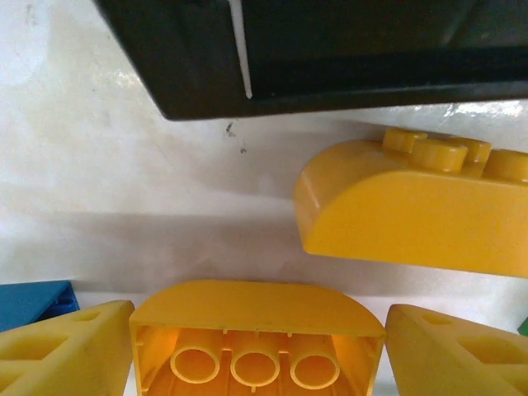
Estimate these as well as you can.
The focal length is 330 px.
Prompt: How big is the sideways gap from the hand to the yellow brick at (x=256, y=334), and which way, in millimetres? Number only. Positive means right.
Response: -1

